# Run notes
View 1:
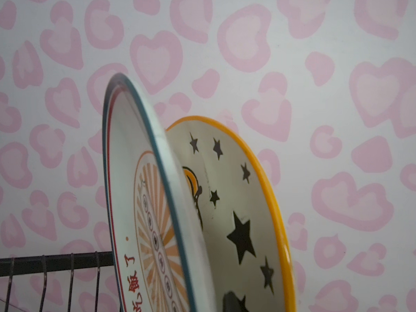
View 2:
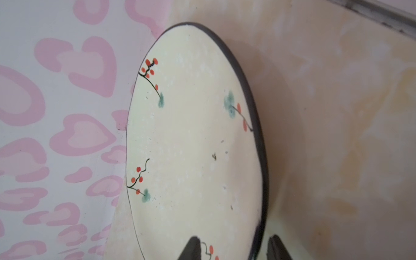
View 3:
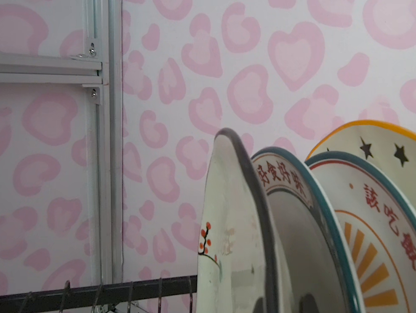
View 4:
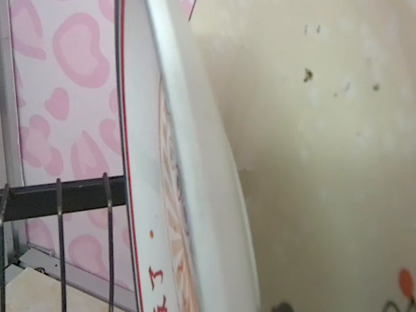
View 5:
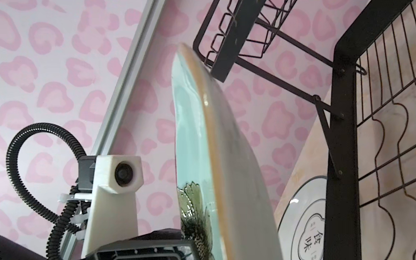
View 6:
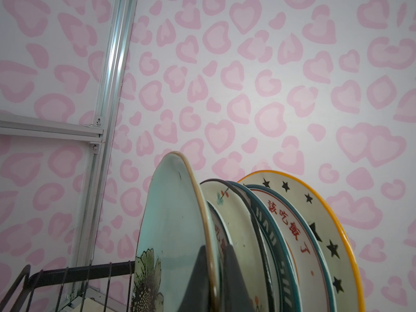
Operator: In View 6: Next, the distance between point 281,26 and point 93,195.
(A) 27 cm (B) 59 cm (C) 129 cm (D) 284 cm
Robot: (B) 59 cm
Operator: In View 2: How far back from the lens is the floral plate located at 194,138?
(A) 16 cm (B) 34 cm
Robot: (A) 16 cm
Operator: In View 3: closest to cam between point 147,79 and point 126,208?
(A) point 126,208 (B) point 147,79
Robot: (B) point 147,79
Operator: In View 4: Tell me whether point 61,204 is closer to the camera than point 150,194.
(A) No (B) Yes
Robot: (A) No
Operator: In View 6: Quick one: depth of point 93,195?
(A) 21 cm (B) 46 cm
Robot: (B) 46 cm
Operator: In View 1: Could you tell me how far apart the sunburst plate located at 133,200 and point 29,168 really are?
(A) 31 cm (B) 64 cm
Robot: (A) 31 cm
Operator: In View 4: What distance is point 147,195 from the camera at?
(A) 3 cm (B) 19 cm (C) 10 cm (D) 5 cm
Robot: (B) 19 cm
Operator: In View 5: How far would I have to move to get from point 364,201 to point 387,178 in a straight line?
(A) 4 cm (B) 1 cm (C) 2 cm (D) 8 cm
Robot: (A) 4 cm
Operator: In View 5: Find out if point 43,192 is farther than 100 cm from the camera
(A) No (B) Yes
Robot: (A) No
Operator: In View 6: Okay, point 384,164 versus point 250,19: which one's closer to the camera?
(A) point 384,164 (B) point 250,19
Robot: (A) point 384,164
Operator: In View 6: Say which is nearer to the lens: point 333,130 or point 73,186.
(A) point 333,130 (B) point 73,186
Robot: (A) point 333,130
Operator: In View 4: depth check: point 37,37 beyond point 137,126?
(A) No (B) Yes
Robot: (B) Yes
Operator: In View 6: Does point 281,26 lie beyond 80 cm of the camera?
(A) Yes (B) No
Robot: (B) No
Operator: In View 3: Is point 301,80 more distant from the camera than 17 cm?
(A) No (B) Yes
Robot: (B) Yes
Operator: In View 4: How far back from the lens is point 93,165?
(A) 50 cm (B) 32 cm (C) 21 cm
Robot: (A) 50 cm
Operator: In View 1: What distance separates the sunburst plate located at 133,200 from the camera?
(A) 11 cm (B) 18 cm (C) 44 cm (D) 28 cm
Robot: (B) 18 cm
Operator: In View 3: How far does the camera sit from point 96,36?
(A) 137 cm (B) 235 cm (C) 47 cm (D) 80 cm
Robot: (C) 47 cm
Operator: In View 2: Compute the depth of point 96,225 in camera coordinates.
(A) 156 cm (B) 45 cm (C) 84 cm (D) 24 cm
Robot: (B) 45 cm
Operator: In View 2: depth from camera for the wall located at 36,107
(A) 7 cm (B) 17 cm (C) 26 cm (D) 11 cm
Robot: (C) 26 cm
